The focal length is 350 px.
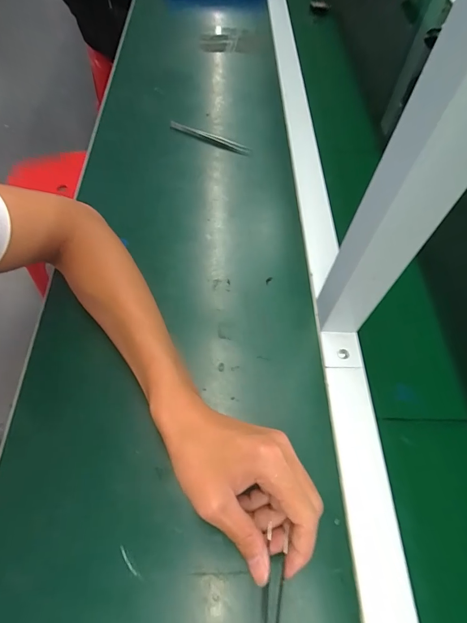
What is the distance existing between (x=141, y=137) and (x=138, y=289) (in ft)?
1.129

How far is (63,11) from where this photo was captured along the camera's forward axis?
1.382 metres

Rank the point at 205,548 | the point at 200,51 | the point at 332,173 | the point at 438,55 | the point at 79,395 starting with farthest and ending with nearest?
the point at 200,51 > the point at 332,173 > the point at 79,395 > the point at 205,548 > the point at 438,55

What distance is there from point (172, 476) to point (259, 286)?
0.704 feet

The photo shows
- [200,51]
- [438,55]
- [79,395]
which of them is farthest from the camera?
[200,51]

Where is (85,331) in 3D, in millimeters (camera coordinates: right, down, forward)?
(-150, 20, 356)

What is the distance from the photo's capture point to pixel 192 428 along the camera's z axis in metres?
0.266

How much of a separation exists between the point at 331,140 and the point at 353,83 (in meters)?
0.105

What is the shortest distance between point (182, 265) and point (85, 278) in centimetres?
12.1

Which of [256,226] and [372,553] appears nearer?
[372,553]

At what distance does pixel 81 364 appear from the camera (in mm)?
338

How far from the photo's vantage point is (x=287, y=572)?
24.5cm

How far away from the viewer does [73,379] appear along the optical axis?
1.079 feet

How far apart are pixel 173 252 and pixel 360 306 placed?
22.6 centimetres

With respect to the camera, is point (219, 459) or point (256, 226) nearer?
point (219, 459)

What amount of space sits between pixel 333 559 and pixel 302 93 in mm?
682

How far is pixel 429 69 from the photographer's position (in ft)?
0.598

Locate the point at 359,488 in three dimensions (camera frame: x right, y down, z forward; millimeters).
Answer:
(110, 154, 304)

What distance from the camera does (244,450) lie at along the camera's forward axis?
0.247m

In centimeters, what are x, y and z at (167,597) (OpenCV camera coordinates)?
(-5.0, 21.5, 26.4)

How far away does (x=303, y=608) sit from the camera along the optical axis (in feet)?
0.923

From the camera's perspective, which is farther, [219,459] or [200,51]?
[200,51]

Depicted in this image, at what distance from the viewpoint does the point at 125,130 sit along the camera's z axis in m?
0.553
